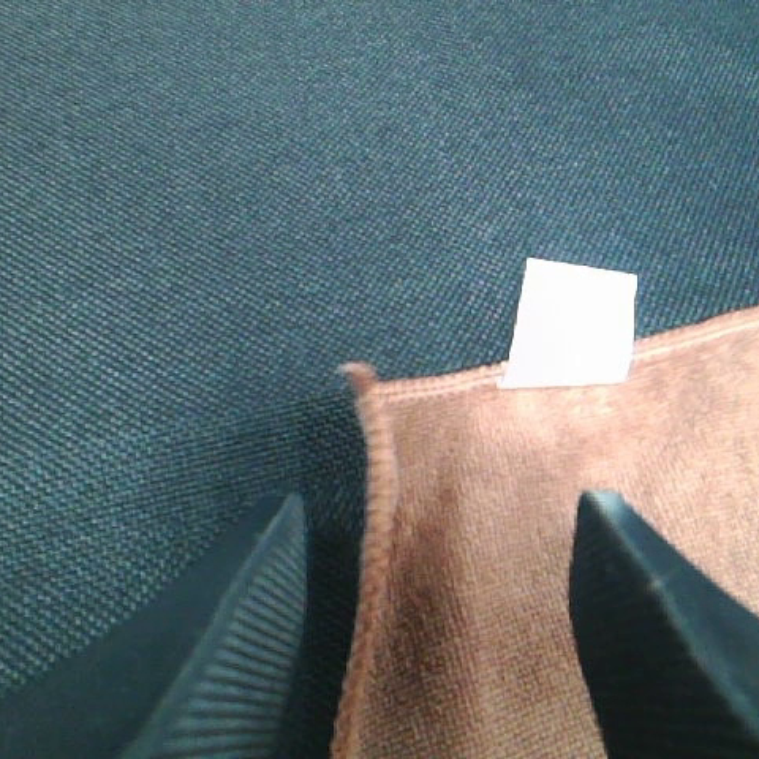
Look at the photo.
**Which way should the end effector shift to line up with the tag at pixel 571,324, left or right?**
right

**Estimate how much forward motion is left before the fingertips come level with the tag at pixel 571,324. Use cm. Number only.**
7.3

